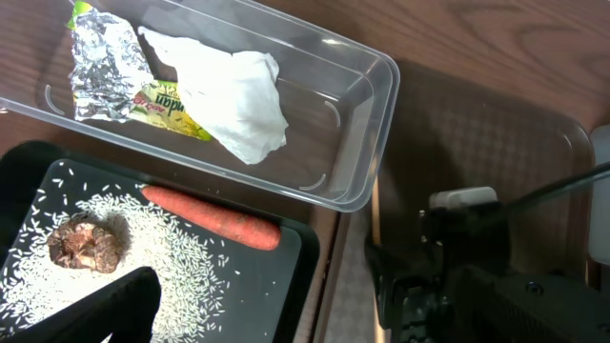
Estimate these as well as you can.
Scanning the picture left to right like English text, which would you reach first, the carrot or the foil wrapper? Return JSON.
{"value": "the foil wrapper"}

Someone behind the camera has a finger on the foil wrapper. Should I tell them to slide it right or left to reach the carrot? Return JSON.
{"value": "right"}

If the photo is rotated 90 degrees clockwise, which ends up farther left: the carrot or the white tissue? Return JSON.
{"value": "the carrot"}

